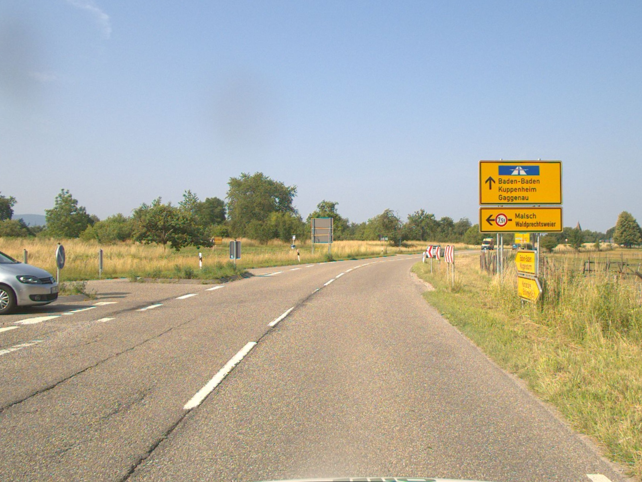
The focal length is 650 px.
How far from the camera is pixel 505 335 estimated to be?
1025 centimetres

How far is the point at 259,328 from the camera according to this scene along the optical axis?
12.0 metres

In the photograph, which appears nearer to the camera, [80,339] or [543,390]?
[543,390]

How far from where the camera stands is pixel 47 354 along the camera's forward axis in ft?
29.8

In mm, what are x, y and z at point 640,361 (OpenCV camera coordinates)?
(4420, 1592, 8796)

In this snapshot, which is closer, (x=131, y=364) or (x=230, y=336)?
(x=131, y=364)

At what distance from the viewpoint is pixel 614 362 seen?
9.11m

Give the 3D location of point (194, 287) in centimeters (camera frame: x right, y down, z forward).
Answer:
(-444, 157, 2293)

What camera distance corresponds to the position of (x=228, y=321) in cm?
1307

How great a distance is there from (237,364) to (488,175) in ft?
38.4

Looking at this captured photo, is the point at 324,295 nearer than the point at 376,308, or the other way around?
the point at 376,308

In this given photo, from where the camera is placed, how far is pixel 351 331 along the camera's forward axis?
1170 cm

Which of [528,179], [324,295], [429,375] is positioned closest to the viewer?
[429,375]

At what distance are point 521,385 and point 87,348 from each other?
6113 mm

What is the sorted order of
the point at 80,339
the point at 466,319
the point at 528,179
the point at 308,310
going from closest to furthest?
the point at 80,339 < the point at 466,319 < the point at 308,310 < the point at 528,179

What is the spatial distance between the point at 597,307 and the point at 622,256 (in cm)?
3918

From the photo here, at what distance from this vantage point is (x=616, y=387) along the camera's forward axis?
6.28 m

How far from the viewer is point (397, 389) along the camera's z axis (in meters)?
6.98

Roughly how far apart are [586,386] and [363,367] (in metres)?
2.81

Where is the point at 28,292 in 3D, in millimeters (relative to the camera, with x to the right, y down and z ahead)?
(-6111, 1018, 13835)

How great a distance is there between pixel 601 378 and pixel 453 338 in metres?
3.73

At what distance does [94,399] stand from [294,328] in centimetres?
581

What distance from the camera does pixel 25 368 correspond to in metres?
8.15
